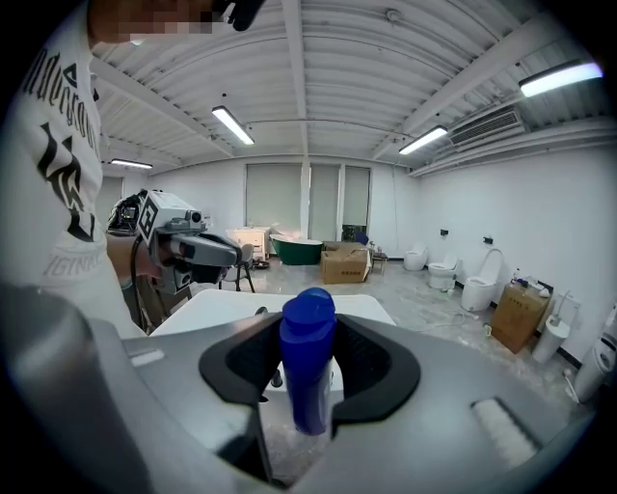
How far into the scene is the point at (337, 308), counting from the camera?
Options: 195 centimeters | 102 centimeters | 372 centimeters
102 centimeters
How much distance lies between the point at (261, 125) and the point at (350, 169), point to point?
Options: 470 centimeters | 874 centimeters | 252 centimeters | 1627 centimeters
252 centimeters
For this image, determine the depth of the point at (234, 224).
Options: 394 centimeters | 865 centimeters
394 centimeters
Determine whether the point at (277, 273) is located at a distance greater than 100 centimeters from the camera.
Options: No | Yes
Yes
